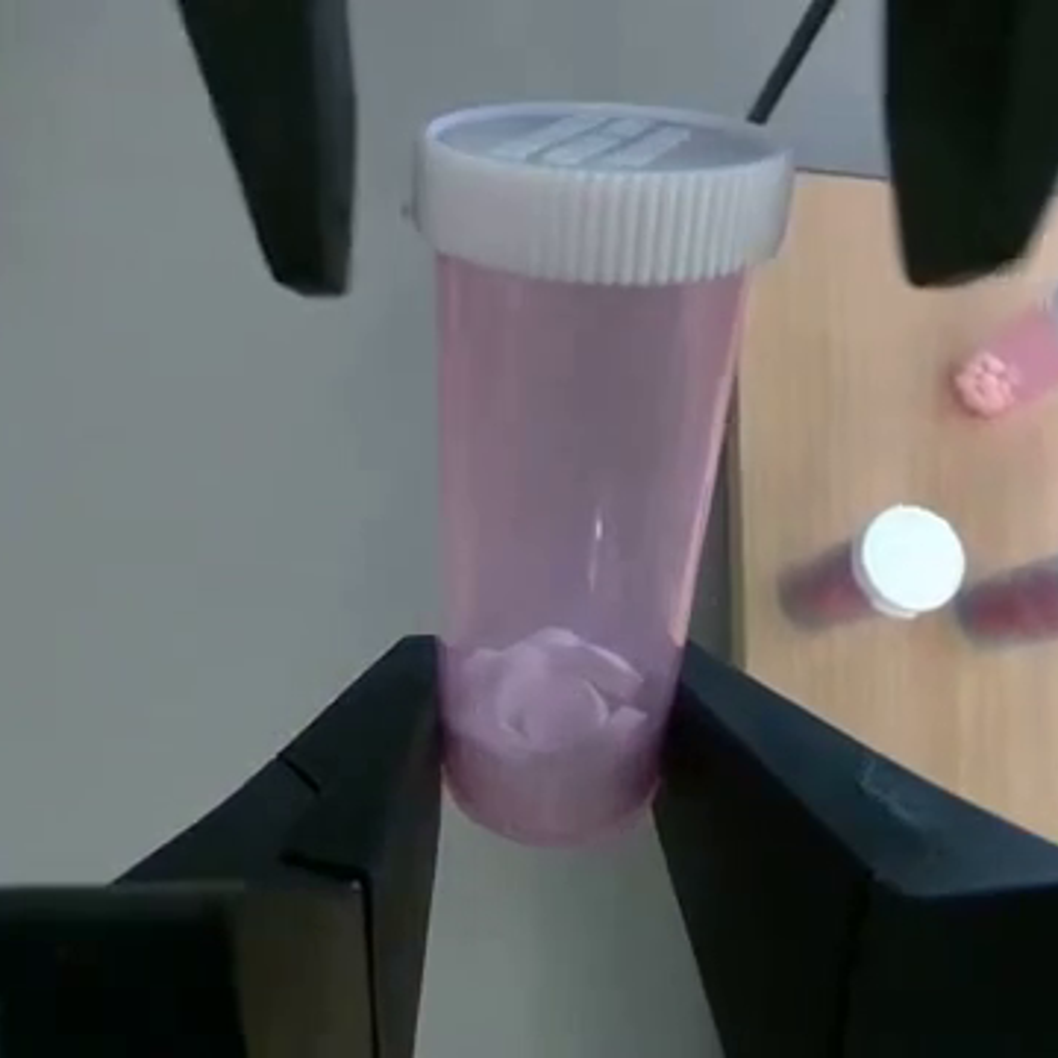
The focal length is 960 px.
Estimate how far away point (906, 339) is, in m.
0.319
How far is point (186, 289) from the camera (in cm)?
35.4
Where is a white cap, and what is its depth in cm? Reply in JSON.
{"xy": [574, 192], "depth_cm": 6.0}
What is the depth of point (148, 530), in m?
0.333
